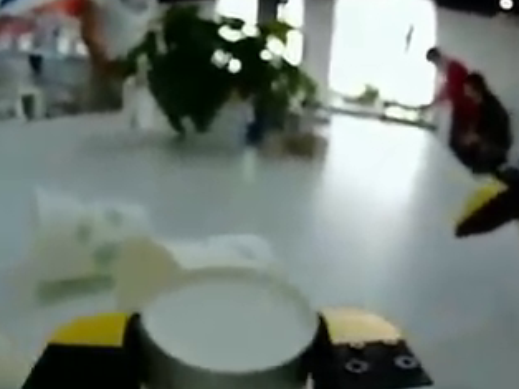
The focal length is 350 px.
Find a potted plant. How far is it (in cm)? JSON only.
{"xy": [200, 62], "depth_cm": 61.9}
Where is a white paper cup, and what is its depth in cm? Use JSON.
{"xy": [230, 336], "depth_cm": 8.7}
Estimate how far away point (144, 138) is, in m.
0.819
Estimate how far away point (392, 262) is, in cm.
29.5
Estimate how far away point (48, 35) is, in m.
4.619
